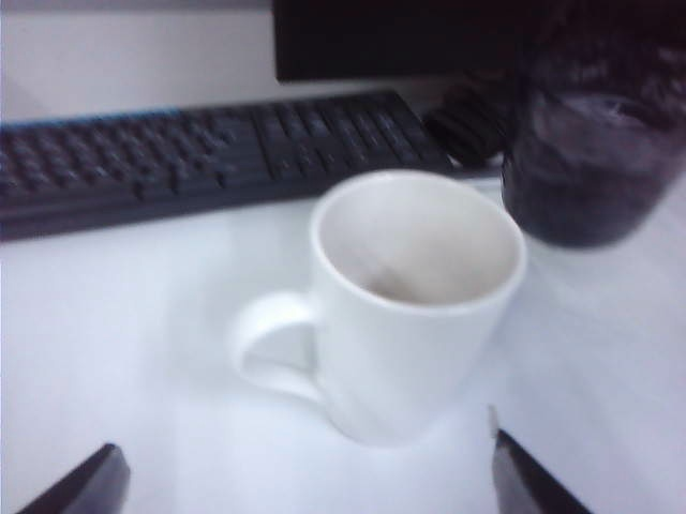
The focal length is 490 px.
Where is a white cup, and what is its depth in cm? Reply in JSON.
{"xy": [417, 310], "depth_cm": 16.4}
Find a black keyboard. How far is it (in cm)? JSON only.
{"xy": [161, 161], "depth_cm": 38.5}
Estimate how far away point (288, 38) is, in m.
0.341
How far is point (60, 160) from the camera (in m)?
0.375
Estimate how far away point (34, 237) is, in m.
0.341
